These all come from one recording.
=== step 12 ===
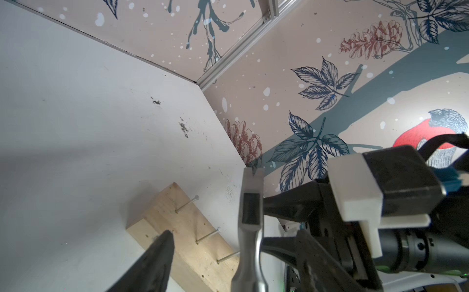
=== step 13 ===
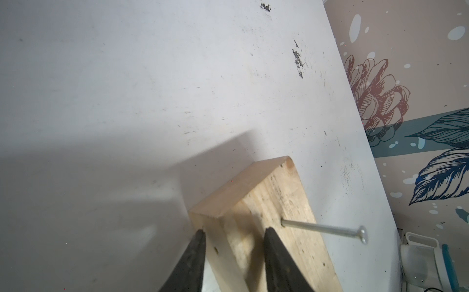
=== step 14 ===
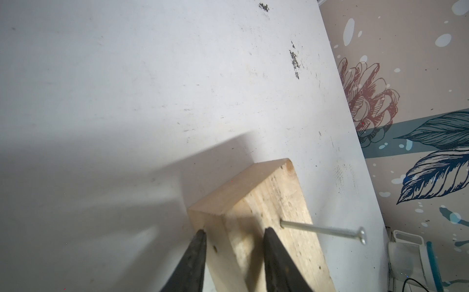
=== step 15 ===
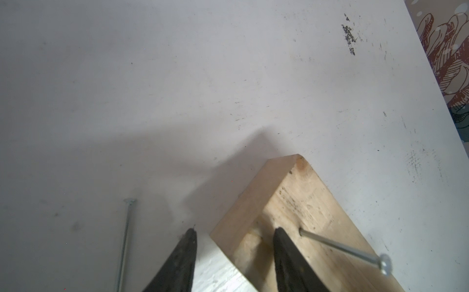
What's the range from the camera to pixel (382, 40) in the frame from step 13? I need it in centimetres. Approximately 44.1 cm
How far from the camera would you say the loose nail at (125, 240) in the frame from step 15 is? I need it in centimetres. Approximately 10.1 cm
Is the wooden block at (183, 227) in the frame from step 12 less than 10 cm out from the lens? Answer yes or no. No
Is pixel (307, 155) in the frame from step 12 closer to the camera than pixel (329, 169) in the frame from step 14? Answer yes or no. No
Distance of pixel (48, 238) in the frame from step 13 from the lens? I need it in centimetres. Approximately 7.1 cm
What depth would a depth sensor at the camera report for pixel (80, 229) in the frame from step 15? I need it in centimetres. Approximately 9.4 cm
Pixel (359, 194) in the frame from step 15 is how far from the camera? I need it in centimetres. Approximately 19.5 cm
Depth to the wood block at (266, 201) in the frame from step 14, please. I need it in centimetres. Approximately 10.3 cm
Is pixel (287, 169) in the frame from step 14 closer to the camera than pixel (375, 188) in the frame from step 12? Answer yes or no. No
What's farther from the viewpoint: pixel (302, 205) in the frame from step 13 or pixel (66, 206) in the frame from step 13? Pixel (302, 205) in the frame from step 13
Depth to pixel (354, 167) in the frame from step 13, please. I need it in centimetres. Approximately 34.1 cm
